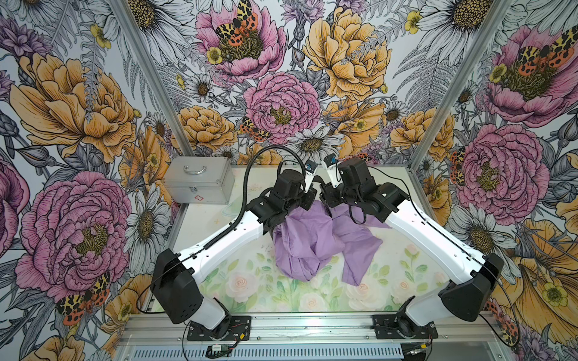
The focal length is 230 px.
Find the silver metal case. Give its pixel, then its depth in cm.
(199, 180), 97.0 cm
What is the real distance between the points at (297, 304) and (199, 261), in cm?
49.6
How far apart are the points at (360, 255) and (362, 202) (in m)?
0.44
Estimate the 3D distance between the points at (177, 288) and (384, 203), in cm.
43.6
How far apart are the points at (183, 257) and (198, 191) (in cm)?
61.6
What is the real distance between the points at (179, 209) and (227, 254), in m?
0.76
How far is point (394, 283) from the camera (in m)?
0.85
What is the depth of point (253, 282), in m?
0.85
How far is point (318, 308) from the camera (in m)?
0.80
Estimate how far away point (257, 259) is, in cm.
91.0
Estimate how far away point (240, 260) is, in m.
0.91
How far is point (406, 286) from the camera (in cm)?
84.4
